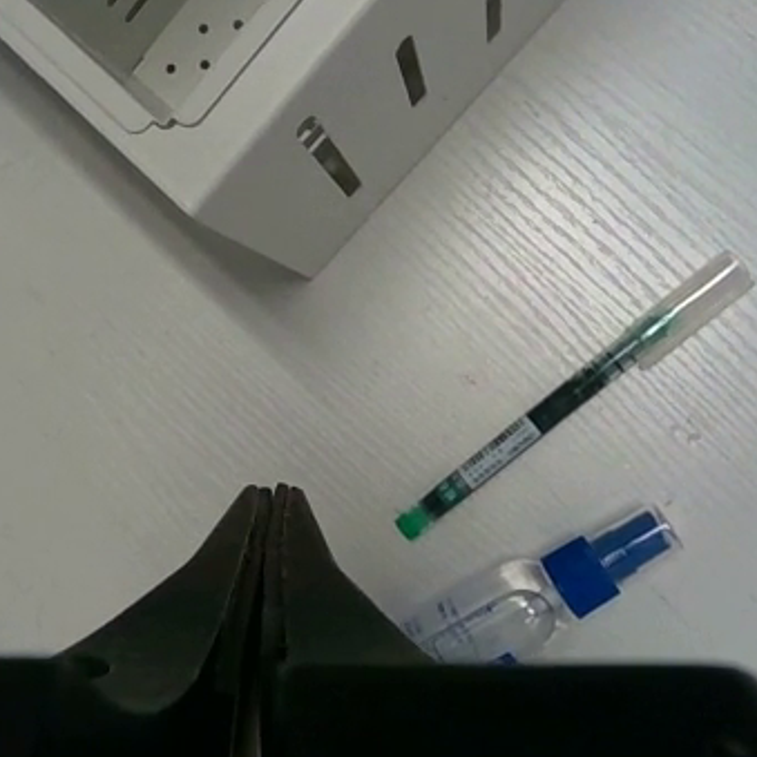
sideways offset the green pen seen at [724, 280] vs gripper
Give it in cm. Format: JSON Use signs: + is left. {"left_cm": -14.0}
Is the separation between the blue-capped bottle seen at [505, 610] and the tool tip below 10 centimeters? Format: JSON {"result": false}
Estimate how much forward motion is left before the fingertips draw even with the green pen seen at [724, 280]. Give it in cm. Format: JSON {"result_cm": 13.2}
